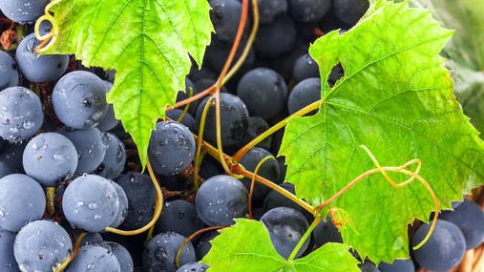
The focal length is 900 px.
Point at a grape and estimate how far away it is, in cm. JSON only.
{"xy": [41, 248], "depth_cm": 22.8}
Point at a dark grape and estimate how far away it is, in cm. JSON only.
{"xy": [439, 246], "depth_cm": 29.5}
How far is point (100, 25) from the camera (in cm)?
24.3
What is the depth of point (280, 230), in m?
0.262
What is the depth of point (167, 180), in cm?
27.8
